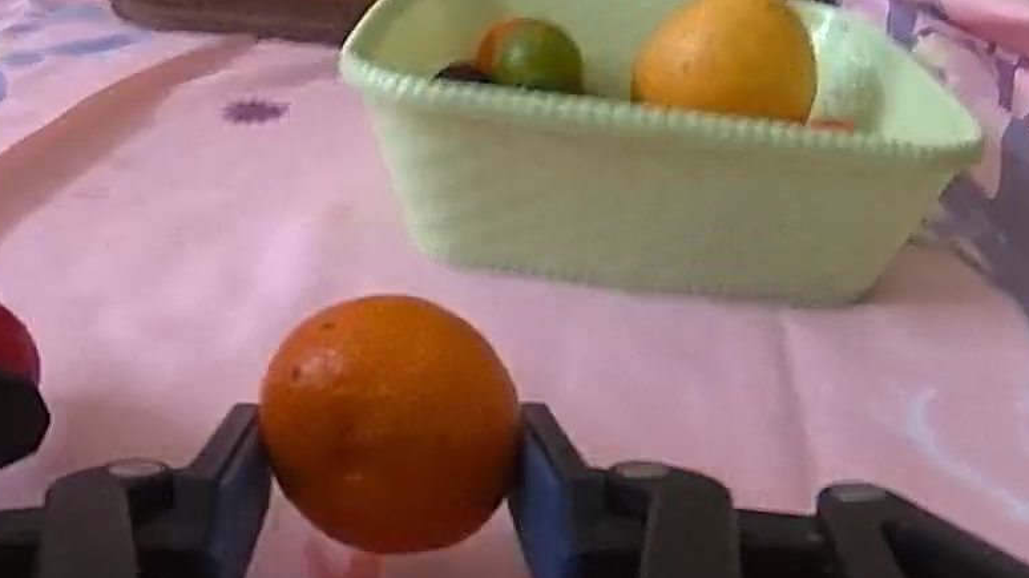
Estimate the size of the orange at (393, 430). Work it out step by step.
Actual span: about 3.5 cm
Edge pixels: (359, 297), (426, 552)
Span in the image = sqrt((426 - 359)^2 + (552 - 297)^2) = 264 px
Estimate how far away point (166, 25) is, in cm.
51.0
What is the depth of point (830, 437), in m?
0.20
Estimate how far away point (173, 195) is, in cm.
30.2
